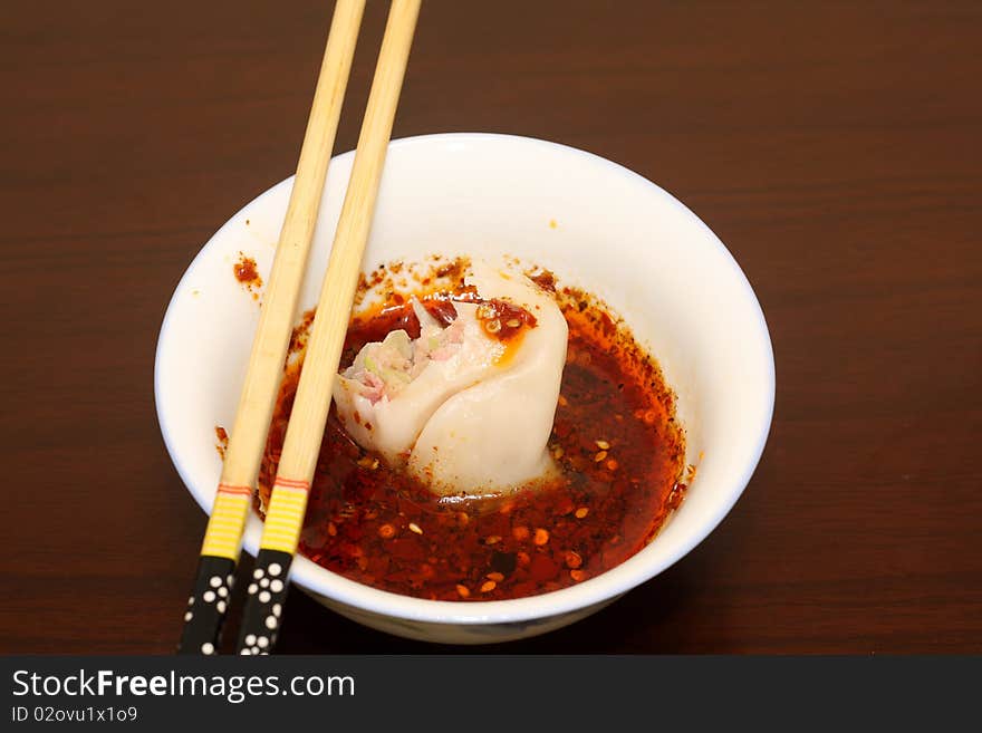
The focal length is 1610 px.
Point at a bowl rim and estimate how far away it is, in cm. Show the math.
Pixel: (516, 605)
Edges: (208, 511), (770, 364)
Apparent size = sqrt((770 - 208)^2 + (511 - 364)^2) = 581 px
Physical size: about 9.5 cm
Depth = focal length * physical size / apparent size = 1610 * 9.5 / 581 = 26.3 cm
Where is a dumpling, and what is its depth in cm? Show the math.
Pixel: (463, 389)
Edges: (372, 450), (564, 320)
Apparent size = sqrt((564 - 372)^2 + (450 - 320)^2) = 232 px
Physical size: about 4.6 cm
Depth = focal length * physical size / apparent size = 1610 * 4.6 / 232 = 31.9 cm
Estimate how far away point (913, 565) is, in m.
0.32
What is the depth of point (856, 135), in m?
0.40
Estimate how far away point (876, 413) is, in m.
0.34
